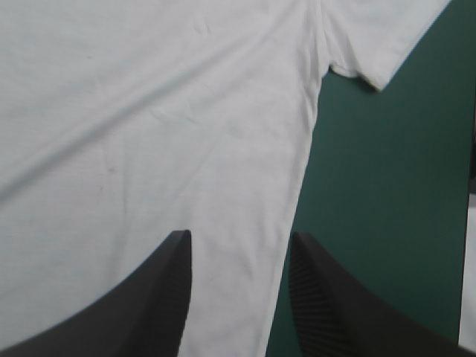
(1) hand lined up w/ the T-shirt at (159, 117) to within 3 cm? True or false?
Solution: False.
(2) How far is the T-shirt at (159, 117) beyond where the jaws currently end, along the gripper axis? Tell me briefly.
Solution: Along the tool axis, the T-shirt at (159, 117) sits beyond the tool tip by 17.5 cm.
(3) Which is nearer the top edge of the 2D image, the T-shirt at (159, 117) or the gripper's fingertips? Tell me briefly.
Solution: The T-shirt at (159, 117) is closer to the top edge than the gripper's fingertips.
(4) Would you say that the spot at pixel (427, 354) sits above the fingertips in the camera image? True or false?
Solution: False.
